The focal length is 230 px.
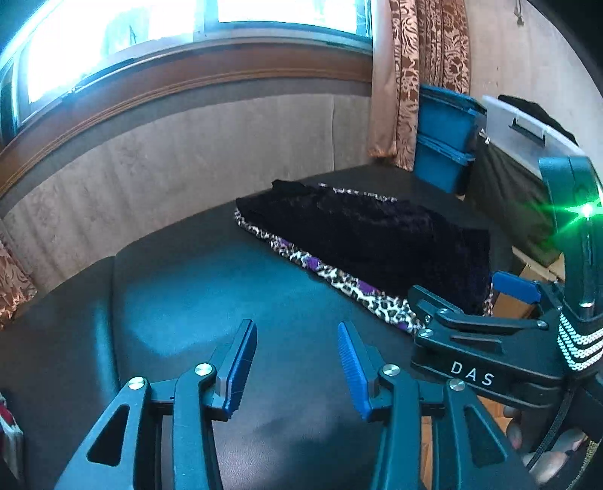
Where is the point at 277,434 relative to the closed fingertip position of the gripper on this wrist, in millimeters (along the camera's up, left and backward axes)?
(-169, 24, -93)

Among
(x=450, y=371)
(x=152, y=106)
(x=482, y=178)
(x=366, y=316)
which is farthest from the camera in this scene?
(x=482, y=178)

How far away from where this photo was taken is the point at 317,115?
2.216 ft

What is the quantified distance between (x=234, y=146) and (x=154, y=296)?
0.474m

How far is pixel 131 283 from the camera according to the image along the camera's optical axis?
40.3 cm

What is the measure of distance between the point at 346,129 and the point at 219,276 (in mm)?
718

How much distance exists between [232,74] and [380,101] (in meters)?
0.489

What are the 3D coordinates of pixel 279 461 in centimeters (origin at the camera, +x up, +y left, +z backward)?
(-23.0, 2.1, -19.7)

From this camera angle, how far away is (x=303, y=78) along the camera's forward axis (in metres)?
0.569

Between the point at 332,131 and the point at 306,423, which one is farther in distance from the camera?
the point at 332,131

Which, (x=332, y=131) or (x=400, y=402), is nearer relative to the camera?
(x=400, y=402)

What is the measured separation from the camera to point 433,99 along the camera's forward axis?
0.563 metres

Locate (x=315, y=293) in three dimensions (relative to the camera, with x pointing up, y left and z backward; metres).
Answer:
(-0.048, -0.028, -0.366)

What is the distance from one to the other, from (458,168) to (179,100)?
883 mm

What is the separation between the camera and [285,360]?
11.59 inches

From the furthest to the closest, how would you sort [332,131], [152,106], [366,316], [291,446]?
[332,131]
[152,106]
[366,316]
[291,446]

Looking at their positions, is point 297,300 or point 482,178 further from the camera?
point 482,178

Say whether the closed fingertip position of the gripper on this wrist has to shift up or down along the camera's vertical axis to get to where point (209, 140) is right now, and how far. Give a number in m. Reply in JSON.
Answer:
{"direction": "up", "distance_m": 0.378}

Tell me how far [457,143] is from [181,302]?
2.974 ft

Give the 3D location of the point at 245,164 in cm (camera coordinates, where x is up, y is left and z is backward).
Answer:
(30.2, 16.0, -66.4)

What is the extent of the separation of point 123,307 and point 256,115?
0.608 metres

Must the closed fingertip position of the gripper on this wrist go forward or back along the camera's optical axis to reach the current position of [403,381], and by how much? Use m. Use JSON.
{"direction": "back", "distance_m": 0.056}

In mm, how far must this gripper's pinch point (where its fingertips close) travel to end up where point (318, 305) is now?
224

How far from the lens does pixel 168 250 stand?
0.470m

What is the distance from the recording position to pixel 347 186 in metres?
0.678

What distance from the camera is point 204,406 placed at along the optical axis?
66 millimetres

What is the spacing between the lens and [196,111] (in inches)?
19.29
